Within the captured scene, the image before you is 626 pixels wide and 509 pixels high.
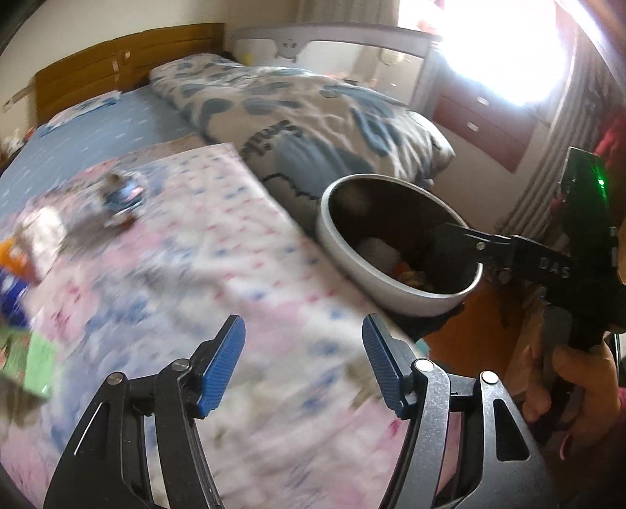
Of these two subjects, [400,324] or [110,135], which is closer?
[400,324]

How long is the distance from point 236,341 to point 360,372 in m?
0.09

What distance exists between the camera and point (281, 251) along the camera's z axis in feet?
0.71

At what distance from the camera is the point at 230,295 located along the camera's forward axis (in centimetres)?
17.8

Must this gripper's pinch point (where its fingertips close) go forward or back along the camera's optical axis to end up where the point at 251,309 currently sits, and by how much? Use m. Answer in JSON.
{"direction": "forward", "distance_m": 0.042}

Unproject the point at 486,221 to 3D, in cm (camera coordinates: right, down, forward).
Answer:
(120.0, -22.6, 120.6)

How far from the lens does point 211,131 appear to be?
520 millimetres

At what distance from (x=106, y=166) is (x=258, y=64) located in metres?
1.44

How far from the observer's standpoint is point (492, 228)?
1.18 m

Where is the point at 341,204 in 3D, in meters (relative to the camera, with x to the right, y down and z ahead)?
(0.051, -0.066, 0.298)

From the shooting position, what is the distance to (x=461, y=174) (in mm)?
1253

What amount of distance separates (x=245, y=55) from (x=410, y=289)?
6.757 feet

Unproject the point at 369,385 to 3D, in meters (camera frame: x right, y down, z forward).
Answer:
(0.046, 0.086, 0.142)

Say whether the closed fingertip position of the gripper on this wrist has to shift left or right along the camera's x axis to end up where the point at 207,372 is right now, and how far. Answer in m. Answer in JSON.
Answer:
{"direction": "left", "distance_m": 0.032}

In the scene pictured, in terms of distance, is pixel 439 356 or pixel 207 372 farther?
pixel 439 356

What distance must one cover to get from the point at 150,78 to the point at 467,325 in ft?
8.83

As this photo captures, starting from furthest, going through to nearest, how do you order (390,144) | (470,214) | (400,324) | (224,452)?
(470,214), (390,144), (400,324), (224,452)

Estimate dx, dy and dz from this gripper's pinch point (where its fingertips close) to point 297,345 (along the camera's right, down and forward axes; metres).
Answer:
(-0.002, 0.025, 0.027)

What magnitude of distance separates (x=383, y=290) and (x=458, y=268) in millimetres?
157

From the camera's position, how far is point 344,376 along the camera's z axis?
0.14m

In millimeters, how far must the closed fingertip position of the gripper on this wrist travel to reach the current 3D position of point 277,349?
39

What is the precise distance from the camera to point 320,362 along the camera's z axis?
0.492 ft

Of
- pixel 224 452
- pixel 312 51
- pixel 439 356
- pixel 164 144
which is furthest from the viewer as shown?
pixel 312 51

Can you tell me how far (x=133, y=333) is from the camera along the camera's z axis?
14.3 cm

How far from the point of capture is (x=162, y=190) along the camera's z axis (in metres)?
0.26

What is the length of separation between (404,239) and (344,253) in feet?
0.65

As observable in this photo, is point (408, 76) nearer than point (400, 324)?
No
